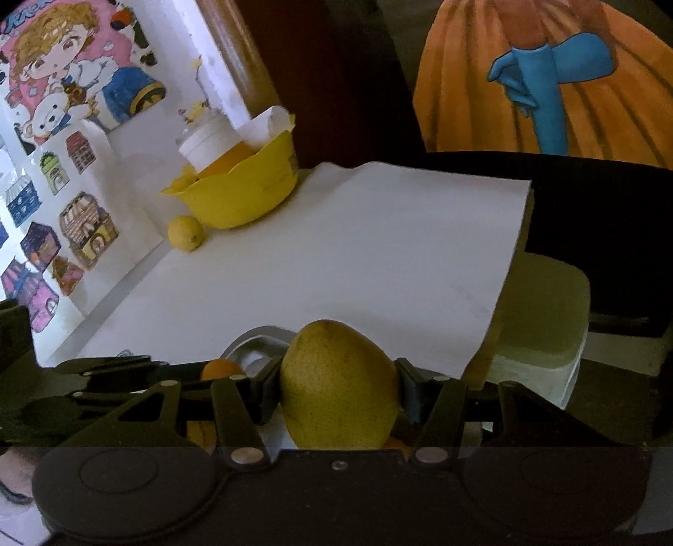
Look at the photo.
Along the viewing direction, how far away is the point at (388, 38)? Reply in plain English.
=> Looks like 17.3 inches.
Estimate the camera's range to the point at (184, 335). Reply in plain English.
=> That's 11.9 inches.
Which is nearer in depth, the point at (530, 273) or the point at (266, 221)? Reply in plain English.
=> Should be the point at (266, 221).
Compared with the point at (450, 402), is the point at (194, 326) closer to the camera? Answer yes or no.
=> no
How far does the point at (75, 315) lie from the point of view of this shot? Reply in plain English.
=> It's 13.7 inches away.
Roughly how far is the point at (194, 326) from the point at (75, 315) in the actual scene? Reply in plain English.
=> That's roughly 9.9 inches.
